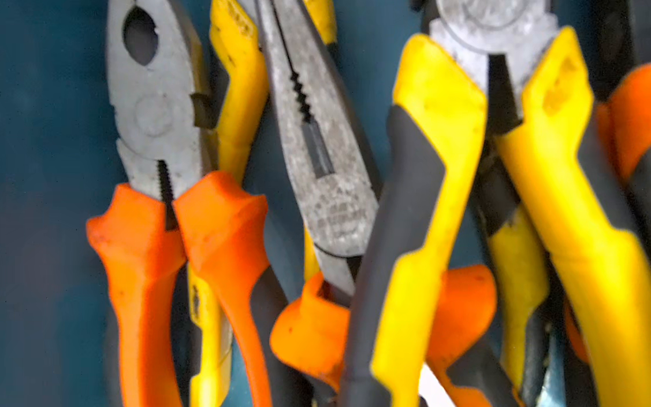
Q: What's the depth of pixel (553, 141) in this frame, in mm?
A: approx. 61 millimeters
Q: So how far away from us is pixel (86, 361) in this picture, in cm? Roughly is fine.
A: approx. 11 centimeters
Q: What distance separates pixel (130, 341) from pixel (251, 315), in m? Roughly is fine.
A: approx. 0.03 meters
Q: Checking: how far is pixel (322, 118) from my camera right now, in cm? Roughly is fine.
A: approx. 8 centimeters
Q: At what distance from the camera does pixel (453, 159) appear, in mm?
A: approx. 62 millimeters
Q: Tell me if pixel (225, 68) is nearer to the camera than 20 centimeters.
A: yes
